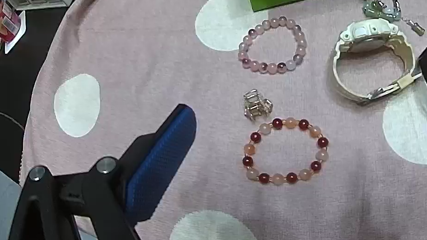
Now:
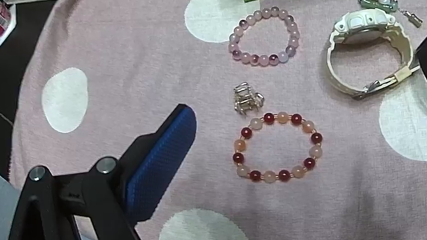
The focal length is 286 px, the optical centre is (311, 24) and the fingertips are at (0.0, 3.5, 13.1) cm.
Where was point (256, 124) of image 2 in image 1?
[265, 129]
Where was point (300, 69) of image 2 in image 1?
[307, 76]
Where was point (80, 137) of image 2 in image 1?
[91, 141]
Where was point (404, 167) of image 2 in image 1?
[405, 171]
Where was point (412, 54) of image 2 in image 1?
[414, 62]
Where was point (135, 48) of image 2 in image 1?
[147, 56]
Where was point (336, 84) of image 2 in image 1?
[341, 91]
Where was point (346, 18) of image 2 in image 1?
[351, 28]
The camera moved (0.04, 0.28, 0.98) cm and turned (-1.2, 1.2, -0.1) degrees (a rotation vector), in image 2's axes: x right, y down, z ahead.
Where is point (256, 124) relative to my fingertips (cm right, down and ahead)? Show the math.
Same point in image 1: (265, 129)
Lens distortion: small
Corrected for the turn = (265, 129) rotated by (1.2, -1.2, 0.1) degrees = (259, 123)
Parallax in x = 259 - 256 = 3 px, too small to triangulate
Depth ≈ 19.2 cm
Right of the camera ≈ -3.9 cm
Down from the camera ≈ 7.1 cm
From the fingertips = (right, down, depth) - fingertips = (-3.9, 7.1, 19.2) - (0.0, 3.5, 13.1) = (-3.9, 3.6, 6.1) cm
Between the fingers? no
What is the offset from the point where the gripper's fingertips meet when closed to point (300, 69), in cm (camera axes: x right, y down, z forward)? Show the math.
Same point in image 1: (307, 76)
Lens distortion: small
Corrected for the turn = (307, 76) rotated by (1.2, -1.2, 0.1) degrees = (301, 70)
Parallax in x = 301 - 300 = 1 px, too small to triangulate
Depth ≈ 21.9 cm
Right of the camera = (x - centre x) × depth / focal length = (300 - 311) × 21.9 / 286 = -0.8 cm
Down from the camera = (y - centre y) × depth / focal length = (69 - 24) × 21.9 / 286 = 3.4 cm
From the fingertips = (right, down, depth) - fingertips = (-0.8, 3.4, 21.9) - (0.0, 3.5, 13.1) = (-0.8, -0.1, 8.8) cm
Between the fingers? no
